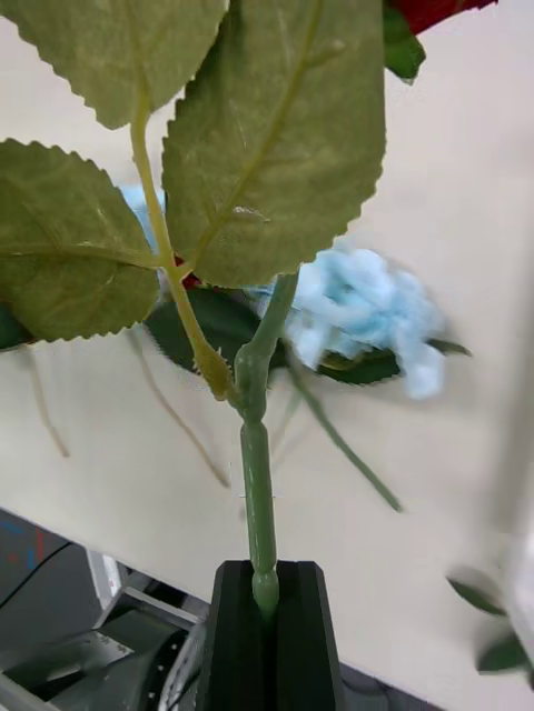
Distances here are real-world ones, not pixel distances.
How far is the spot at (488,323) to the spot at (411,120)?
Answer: About 6.2 inches apart.
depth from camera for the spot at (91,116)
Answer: Looks like 17.2 inches.
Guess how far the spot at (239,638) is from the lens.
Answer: Looks like 3.2 inches.
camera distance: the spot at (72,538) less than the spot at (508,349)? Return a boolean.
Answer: false
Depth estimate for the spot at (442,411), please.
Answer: Its depth is about 13.3 inches.
